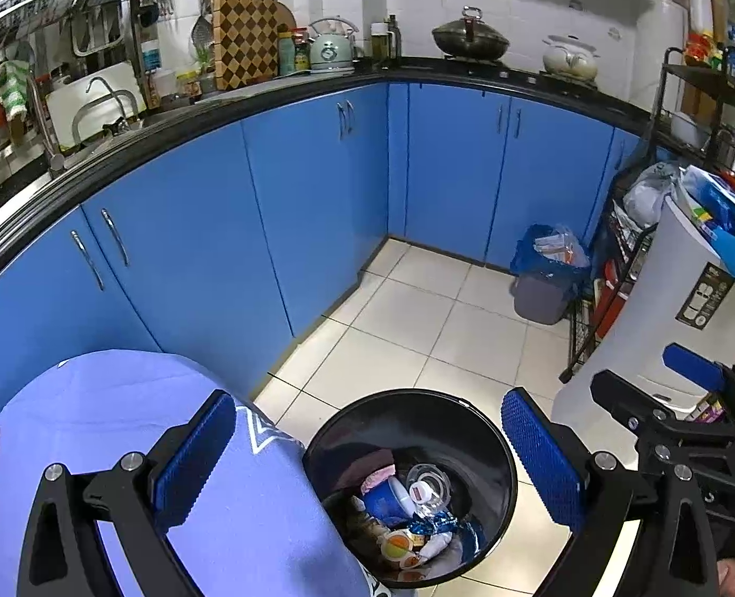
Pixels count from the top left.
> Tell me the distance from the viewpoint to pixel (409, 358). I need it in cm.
102.8 centimeters from the camera.
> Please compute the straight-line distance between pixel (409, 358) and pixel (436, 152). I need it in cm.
Just about 76.2 centimeters.
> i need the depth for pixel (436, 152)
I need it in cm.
112.5 centimeters or so.
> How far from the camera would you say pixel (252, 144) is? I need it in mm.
About 613 millimeters.
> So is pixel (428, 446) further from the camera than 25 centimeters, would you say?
yes
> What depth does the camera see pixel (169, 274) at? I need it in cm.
Depth: 53.7 centimeters.
